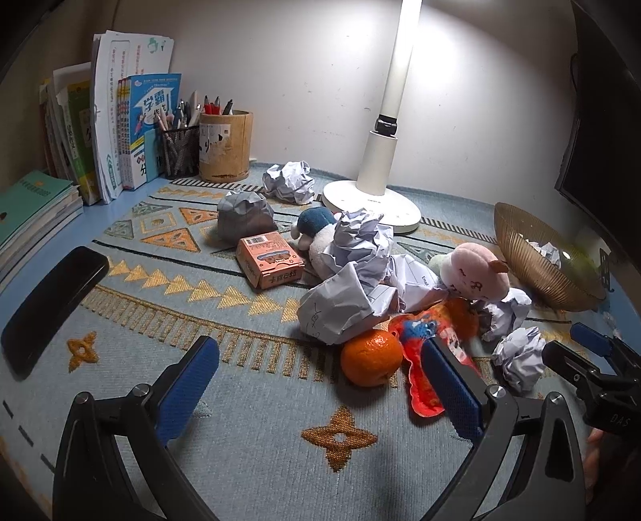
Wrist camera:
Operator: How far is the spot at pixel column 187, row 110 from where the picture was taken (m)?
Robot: approximately 0.358 metres
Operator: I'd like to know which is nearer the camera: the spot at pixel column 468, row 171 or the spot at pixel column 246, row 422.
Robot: the spot at pixel column 246, row 422
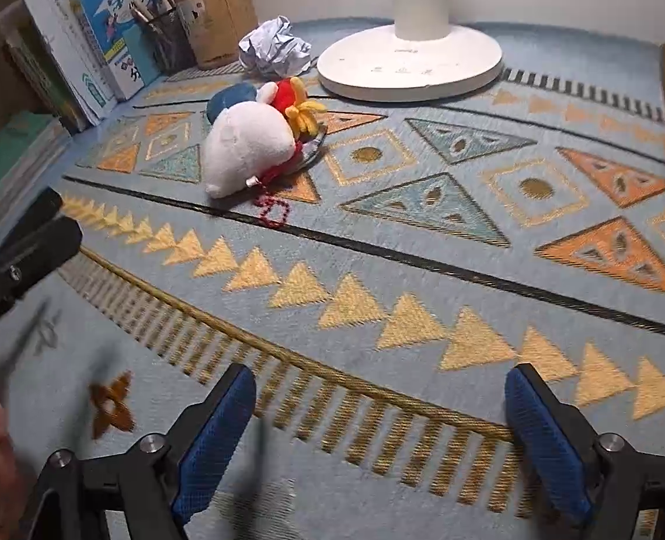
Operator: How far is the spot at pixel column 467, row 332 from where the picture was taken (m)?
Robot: approximately 0.131 metres
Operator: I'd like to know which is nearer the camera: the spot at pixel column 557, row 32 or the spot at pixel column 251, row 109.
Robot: the spot at pixel column 251, row 109
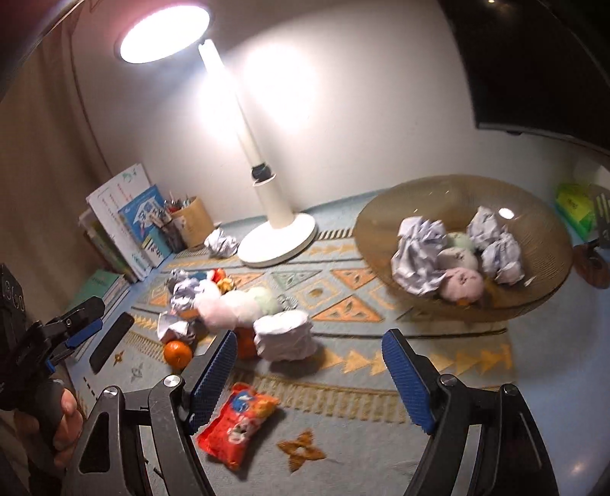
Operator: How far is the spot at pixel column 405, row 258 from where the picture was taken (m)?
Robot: approximately 0.222 metres
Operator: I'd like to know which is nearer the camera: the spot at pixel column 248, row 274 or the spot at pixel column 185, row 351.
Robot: the spot at pixel column 185, row 351
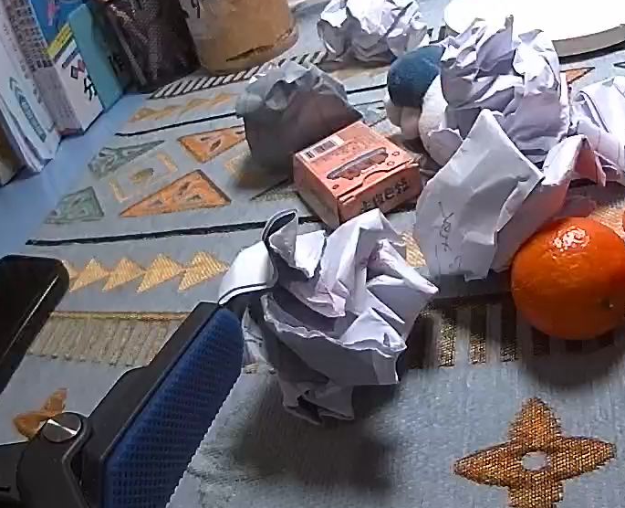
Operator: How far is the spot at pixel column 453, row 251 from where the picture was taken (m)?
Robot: approximately 0.177 metres
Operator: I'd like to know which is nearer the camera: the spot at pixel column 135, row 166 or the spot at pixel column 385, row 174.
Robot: the spot at pixel column 385, row 174
